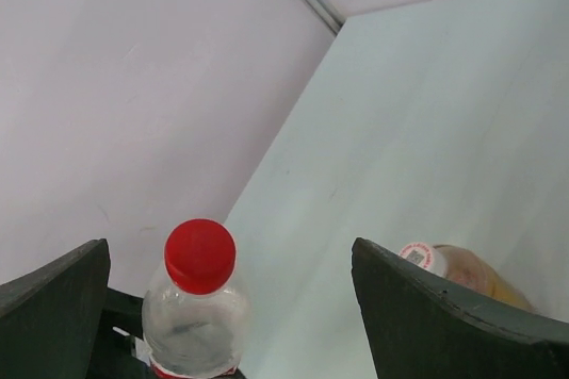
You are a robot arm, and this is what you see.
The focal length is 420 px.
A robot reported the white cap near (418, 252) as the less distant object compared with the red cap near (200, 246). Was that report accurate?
no

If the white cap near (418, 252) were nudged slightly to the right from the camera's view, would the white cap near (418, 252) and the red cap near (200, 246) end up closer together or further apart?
further apart

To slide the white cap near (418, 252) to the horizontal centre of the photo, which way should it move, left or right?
left

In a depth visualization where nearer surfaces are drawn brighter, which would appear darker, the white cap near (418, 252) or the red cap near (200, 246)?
the white cap

